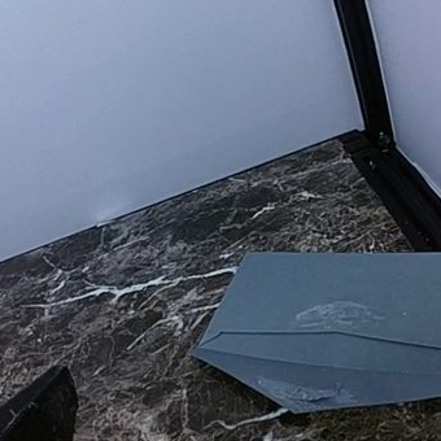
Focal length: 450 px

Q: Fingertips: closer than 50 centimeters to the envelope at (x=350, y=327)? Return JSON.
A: {"result": true}
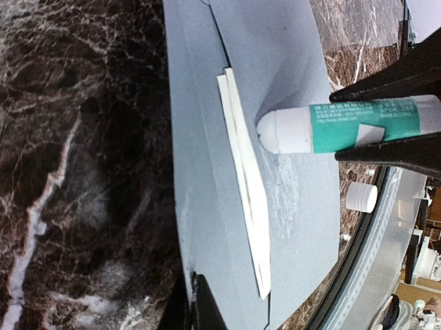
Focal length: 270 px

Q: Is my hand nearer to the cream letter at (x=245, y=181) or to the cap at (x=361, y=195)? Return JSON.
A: {"result": "cream letter"}
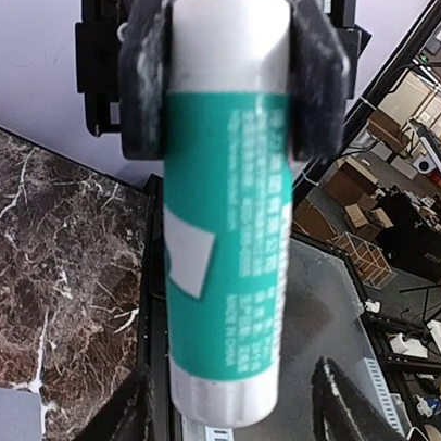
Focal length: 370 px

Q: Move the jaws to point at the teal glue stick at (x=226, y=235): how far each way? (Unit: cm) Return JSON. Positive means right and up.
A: {"right_cm": -0.2, "up_cm": 5.5}
